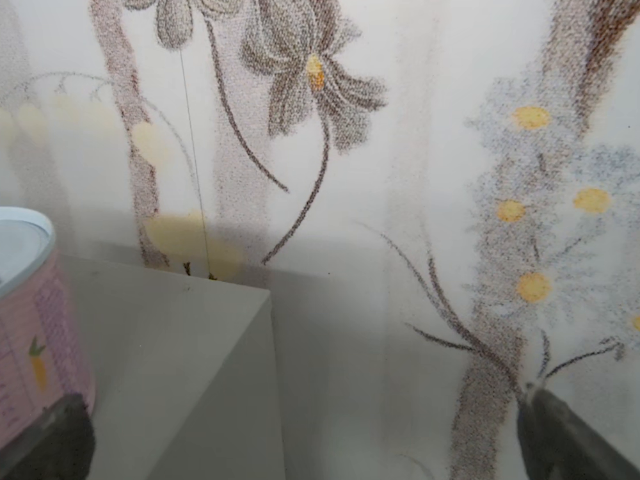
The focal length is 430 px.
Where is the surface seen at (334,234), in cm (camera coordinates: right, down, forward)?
(1.0, -0.6, 30.4)

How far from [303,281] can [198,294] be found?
12.3 cm

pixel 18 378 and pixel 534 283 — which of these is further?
pixel 534 283

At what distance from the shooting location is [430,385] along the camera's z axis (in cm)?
33.2

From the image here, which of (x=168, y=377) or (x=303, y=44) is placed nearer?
(x=168, y=377)

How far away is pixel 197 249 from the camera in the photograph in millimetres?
349

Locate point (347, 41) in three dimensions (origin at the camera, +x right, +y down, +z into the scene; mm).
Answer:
(17, -111, 244)

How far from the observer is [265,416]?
23.0cm

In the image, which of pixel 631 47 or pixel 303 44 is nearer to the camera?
pixel 631 47

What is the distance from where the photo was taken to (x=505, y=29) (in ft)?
0.71

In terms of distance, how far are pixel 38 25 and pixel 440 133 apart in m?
0.30

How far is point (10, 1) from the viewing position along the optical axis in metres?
0.30

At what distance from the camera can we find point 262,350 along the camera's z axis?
215mm

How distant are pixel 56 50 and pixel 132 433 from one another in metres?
0.28

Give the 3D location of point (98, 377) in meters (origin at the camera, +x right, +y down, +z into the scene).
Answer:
(-0.085, 0.048, 0.172)

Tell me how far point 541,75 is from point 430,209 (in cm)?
9.4

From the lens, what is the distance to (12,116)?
349 mm

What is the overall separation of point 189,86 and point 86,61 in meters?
0.09

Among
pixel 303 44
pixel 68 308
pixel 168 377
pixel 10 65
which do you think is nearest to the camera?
pixel 68 308

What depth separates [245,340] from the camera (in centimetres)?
19.6

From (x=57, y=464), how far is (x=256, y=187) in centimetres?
22.8

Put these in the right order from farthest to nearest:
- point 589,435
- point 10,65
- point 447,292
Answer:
point 10,65
point 447,292
point 589,435

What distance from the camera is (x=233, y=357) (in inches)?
7.32
